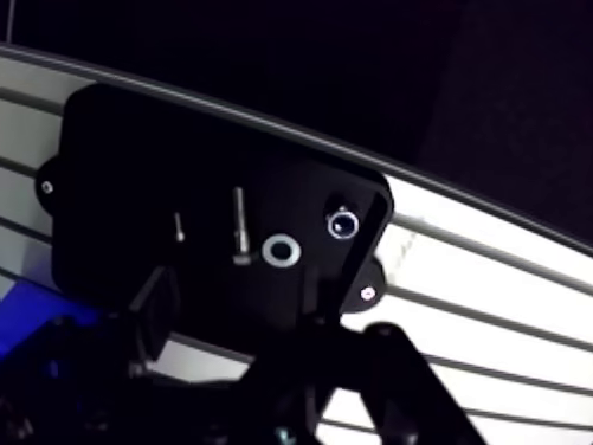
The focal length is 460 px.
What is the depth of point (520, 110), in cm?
114.4
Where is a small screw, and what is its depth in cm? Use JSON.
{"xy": [179, 227], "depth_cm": 27.0}
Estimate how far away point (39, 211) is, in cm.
27.6
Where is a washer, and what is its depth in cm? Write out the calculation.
Pixel: (281, 250)
Opposite edges: (260, 250), (301, 250)
Size in pixels = 301 - 260 = 41 px
Physical size ≈ 2.5 cm
Distance = focal length · physical size / size in pixels = 460 · 2.5 / 41 = 28.0 cm
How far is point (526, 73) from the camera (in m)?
1.091
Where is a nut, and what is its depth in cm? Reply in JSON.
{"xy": [340, 223], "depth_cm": 26.4}
